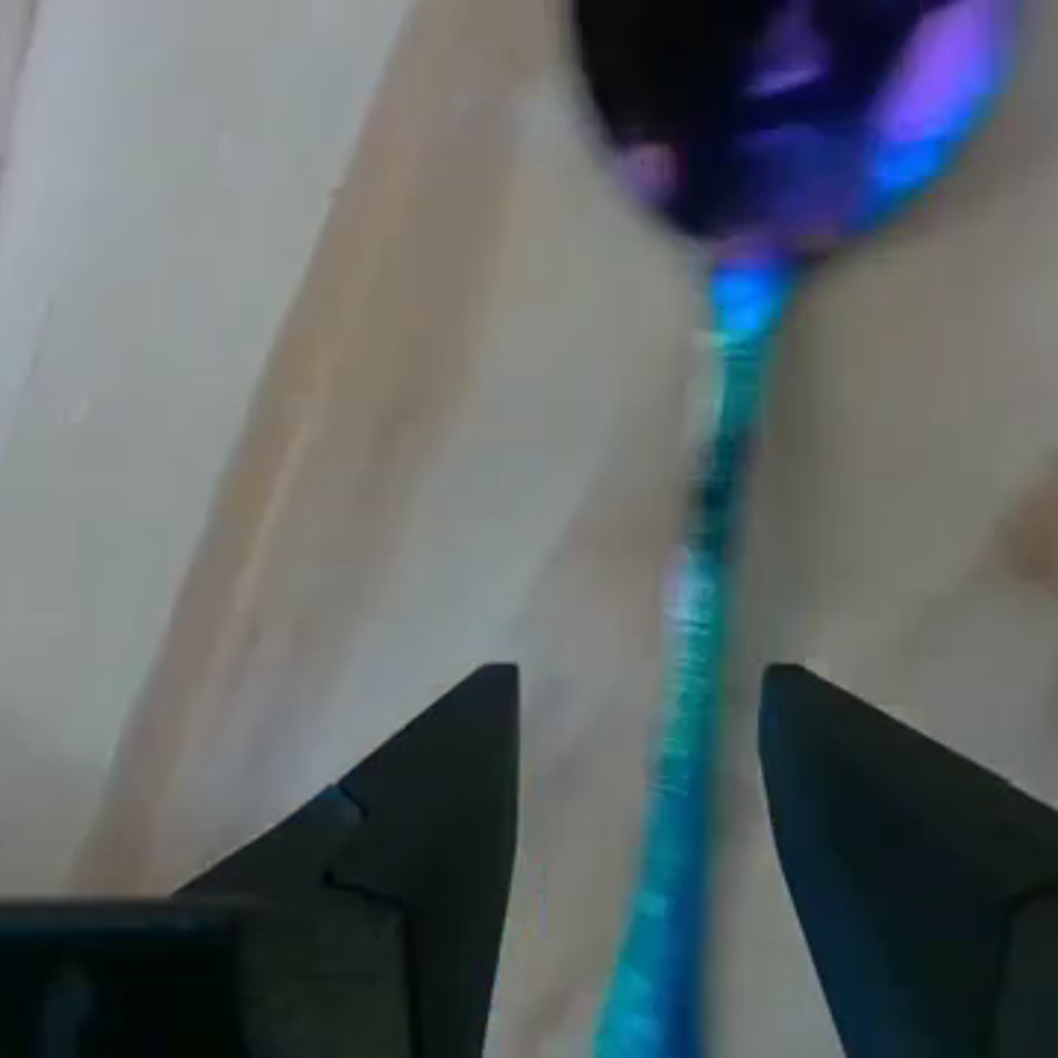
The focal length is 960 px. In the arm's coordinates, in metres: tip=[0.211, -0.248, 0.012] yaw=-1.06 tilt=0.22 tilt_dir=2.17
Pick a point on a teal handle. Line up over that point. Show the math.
Teal handle: pixel (712, 524)
Spot straight below the gripper: (667, 612)
Error right in the image ~ 0.005 m
Error up in the image ~ 0.015 m
Image right, in the arm's axes = (cos(yaw), sin(yaw)) = (cos(-1.06), sin(-1.06)) = (0.489, -0.872)
Image up, in the arm's axes = (-sin(yaw), cos(yaw)) = (0.872, 0.489)
Move = error right * image right + error up * image up = 0.005 * (0.489, -0.872) + 0.015 * (0.872, 0.489) = (0.016, 0.003) m
New position = tip + move = (0.211, -0.248) + (0.016, 0.003) = (0.227, -0.245) m
Length of the move = sqrt(0.016**2 + 0.003**2) = 0.016 m
Lined up to begin with (within 0.02 m)? 0.016 < 0.02, so yes
